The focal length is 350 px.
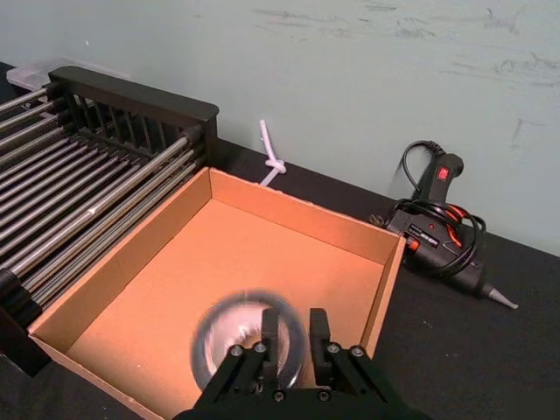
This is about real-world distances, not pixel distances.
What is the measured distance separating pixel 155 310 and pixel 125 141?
0.23m

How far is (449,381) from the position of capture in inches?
9.50

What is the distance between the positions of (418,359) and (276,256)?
0.464ft

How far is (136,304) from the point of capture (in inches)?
10.74

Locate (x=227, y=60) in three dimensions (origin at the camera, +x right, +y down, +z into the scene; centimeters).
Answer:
(-6.1, -17.5, 38.9)

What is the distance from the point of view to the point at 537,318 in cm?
28.2

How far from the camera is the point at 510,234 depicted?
35.5 cm

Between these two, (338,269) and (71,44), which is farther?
(71,44)

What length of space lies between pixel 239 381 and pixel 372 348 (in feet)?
0.35

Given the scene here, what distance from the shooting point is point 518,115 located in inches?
11.35

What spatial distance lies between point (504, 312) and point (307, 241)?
17.7cm

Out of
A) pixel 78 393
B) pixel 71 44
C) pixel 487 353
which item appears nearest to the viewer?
pixel 78 393

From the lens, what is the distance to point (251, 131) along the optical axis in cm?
43.5

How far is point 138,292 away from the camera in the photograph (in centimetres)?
28.1

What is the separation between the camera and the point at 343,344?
0.26 m

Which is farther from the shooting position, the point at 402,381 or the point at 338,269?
the point at 338,269

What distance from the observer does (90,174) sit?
1.201 feet

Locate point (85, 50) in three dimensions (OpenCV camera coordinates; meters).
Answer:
(-0.285, -0.239, 0.494)

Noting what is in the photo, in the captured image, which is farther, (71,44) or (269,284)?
(71,44)

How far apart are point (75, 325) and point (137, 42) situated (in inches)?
14.10

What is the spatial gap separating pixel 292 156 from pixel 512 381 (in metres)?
0.30

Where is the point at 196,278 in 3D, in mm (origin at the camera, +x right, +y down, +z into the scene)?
(-73, 54, 294)

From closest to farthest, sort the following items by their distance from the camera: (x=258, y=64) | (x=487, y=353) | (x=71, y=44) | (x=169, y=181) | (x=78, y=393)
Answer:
(x=78, y=393) < (x=487, y=353) < (x=169, y=181) < (x=258, y=64) < (x=71, y=44)
